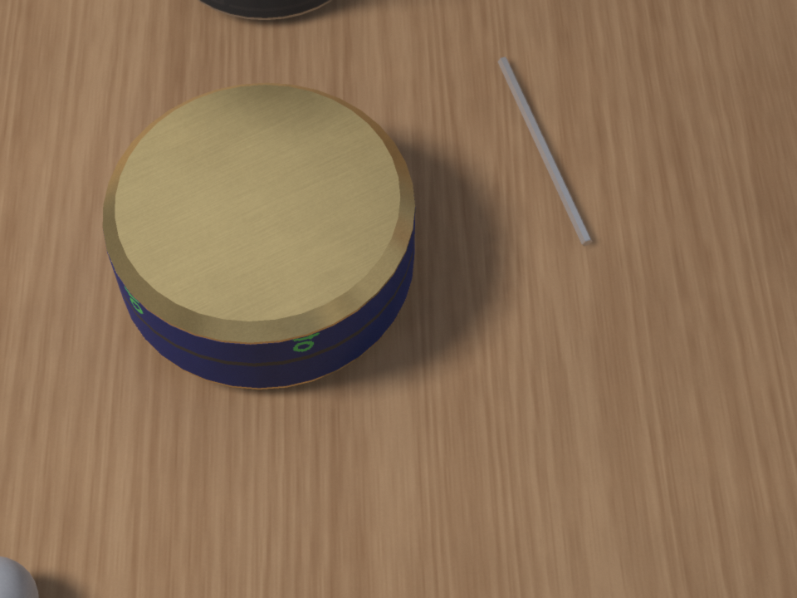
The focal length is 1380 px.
1. Please report the distance between the lens and the can at 261,234. Use millimeters. Just the number.
368
2. Compute the depth of pixel 281,319 in camera coordinates. Use millimeters. Just the number.
355
3. What's the camera's distance to pixel 371,155? Use millimeters. Just the number.
381
4. Pixel 172,167 — depth? Use millimeters. Just the number.
379
5. How far is pixel 204,242 from me, looking through this camera? Use millimeters. Just the number.
366
6. How far into the scene is pixel 181,225, counting from the camera? Use millimeters. Just the number.
369
7. distance camera pixel 235,99
Use millimeters. Just the number.
391
